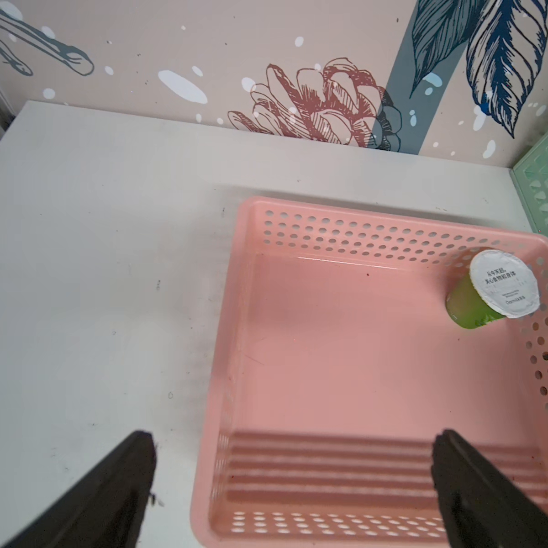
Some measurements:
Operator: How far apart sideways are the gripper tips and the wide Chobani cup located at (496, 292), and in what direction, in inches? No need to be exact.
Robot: 8 in right
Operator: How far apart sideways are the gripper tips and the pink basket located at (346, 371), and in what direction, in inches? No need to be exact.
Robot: 2 in right
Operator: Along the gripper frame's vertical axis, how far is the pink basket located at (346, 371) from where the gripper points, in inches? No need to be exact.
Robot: 6 in down
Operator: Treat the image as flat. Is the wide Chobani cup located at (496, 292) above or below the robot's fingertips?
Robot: Above
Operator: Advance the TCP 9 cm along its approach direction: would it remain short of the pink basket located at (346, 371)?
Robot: Yes
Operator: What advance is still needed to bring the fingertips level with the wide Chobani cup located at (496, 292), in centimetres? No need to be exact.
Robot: Approximately 20 cm
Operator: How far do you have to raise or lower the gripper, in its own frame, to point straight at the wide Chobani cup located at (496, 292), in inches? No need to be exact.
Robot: 3 in down
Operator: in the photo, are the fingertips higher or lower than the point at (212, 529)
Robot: Higher
